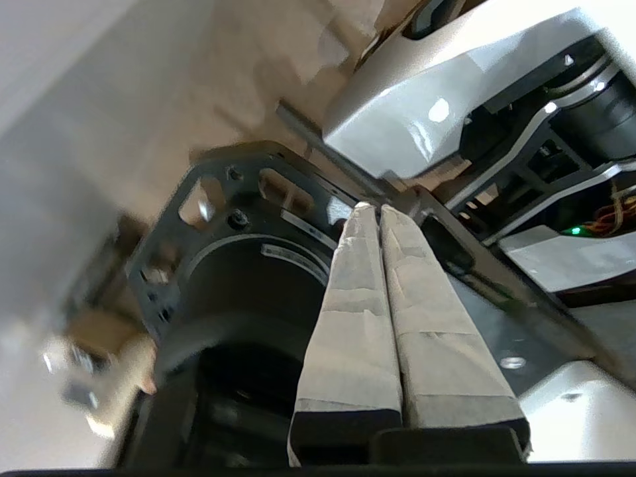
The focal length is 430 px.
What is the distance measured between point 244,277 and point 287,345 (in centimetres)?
3.7

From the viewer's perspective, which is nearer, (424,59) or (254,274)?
(254,274)

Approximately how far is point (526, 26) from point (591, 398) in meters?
0.38

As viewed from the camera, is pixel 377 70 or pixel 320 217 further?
pixel 377 70

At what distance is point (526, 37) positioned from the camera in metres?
0.47

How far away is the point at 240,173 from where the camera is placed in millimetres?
229

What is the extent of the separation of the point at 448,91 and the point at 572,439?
42.8cm

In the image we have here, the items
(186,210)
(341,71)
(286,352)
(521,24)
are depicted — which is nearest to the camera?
(286,352)

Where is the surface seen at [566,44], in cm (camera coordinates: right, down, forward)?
(28.5, -22.2, 47.9)

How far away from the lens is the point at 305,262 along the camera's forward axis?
21.5 centimetres

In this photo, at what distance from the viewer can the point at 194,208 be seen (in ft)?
0.80

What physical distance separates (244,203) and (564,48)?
1.529 feet

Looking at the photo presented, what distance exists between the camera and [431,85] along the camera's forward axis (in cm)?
56.1

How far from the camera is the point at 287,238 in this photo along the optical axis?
0.710ft

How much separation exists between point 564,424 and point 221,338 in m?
0.29

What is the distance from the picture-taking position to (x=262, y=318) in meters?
0.17

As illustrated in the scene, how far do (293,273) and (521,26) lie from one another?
1.411 feet

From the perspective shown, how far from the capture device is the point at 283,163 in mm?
225

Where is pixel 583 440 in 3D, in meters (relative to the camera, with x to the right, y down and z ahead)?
(0.201, 0.153, 0.311)

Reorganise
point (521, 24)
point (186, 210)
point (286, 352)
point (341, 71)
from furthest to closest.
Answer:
point (341, 71) > point (521, 24) > point (186, 210) > point (286, 352)

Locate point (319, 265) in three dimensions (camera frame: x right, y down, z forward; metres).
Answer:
(0.001, 0.014, 0.222)

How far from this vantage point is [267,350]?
0.17m
